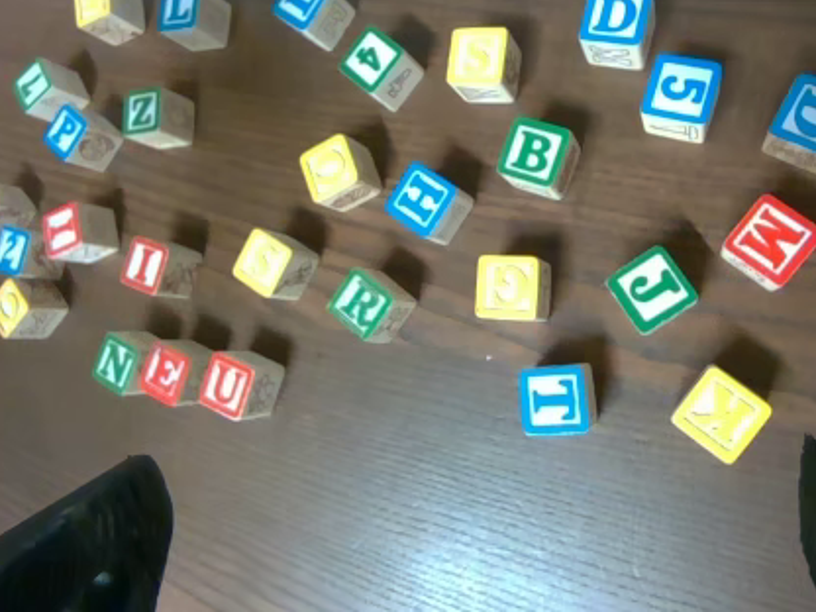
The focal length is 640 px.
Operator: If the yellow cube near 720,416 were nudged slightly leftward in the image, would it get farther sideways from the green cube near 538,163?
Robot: no
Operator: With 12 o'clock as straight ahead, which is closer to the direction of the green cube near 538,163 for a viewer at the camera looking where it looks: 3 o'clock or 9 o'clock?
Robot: 3 o'clock
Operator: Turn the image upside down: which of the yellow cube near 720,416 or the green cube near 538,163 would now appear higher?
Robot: the yellow cube
